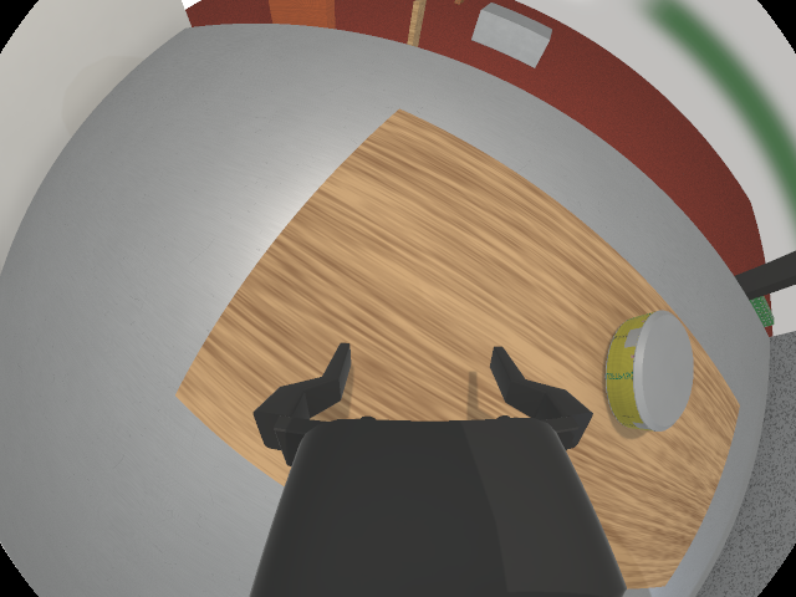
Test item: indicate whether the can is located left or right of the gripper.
right
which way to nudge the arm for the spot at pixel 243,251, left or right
left
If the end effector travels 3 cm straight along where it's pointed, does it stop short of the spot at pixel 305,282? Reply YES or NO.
YES
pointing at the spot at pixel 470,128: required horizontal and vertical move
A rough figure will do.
right by 4 cm / up by 12 cm
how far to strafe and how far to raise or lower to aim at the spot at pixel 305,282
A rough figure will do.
left by 6 cm / up by 2 cm
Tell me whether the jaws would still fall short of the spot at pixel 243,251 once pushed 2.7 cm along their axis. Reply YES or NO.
YES
